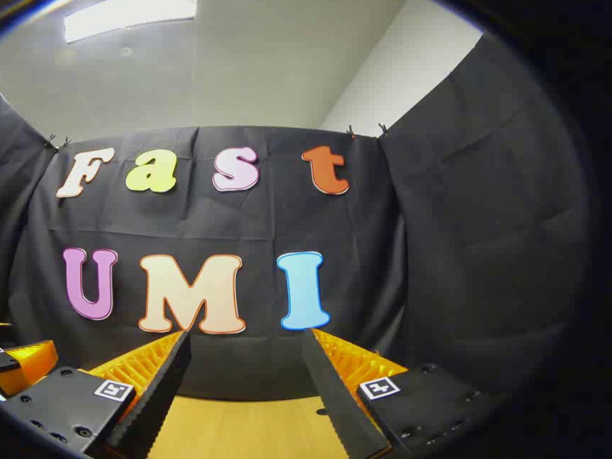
What's the camera's distance to point (x=350, y=178)? Round it.
Answer:
1.1m
Would you say point (x=221, y=106) sits under 0.88m away from the camera? Write 1 for yes and 0 for no.
Answer:
0
So how much further back is point (x=270, y=63) than point (x=406, y=274), then? Round it.
Answer:
0.7m
Next: depth of point (x=278, y=117) minus depth of point (x=112, y=384). Round it.
Answer:
2.3m
Calculate the distance from point (x=278, y=117) to point (x=221, y=106). Round it.
Answer:
0.7m
Looking at this photo, what's the depth of point (x=342, y=80)? Round it.
Answer:
1.9m
Based on this photo, what's the distance between point (x=350, y=178) and point (x=342, y=80)? Round it.
Answer:
1.6m
Give me the direct distance from point (x=270, y=63) to point (x=112, y=384). Round it.
Answer:
2.4m
